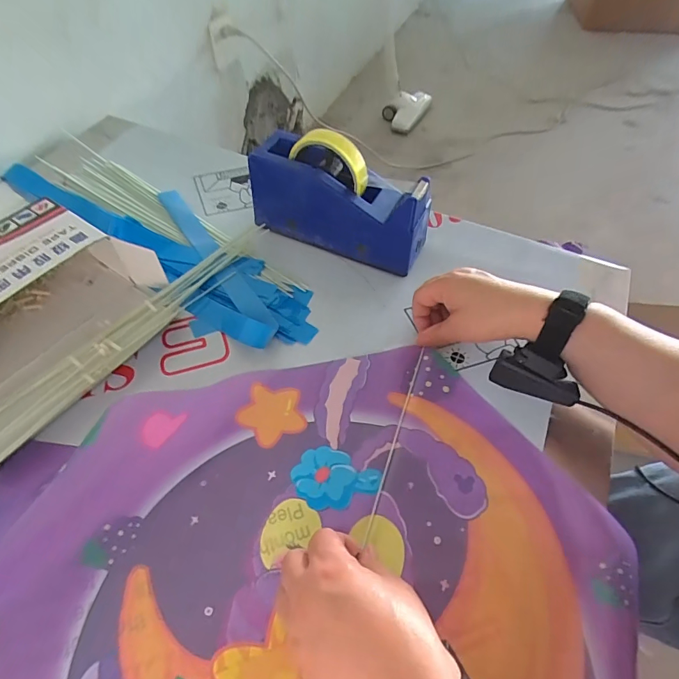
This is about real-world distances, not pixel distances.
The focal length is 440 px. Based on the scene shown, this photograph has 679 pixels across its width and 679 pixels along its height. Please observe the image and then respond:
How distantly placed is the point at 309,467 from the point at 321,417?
4.8 cm

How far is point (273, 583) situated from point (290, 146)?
0.42 m

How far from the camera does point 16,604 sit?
30.6cm

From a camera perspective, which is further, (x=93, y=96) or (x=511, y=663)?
(x=93, y=96)

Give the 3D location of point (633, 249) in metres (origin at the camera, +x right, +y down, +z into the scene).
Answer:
(0.802, -0.245, 1.187)

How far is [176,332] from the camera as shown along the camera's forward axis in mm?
453

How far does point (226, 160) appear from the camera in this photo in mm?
616

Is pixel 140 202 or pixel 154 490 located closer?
pixel 154 490

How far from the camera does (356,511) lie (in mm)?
357

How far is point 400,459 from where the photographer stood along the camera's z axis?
0.38 meters

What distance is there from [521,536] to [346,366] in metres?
0.21

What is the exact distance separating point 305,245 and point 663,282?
3.557ft

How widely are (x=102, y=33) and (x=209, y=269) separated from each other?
1.638ft

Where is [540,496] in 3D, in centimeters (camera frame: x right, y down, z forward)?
(16.7, 13.1, 36.2)

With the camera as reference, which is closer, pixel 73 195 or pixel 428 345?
pixel 428 345

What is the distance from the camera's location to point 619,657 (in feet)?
0.95

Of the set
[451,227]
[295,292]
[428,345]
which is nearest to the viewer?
[428,345]

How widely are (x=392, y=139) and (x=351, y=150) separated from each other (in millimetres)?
1084

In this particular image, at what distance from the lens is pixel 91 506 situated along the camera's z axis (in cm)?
33.7

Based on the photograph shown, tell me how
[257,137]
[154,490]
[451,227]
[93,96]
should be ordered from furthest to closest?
[257,137] > [93,96] > [451,227] > [154,490]

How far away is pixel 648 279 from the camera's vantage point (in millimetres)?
1149

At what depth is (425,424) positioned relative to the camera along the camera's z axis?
397mm

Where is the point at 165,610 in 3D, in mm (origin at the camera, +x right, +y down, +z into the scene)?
(-125, 195, 314)
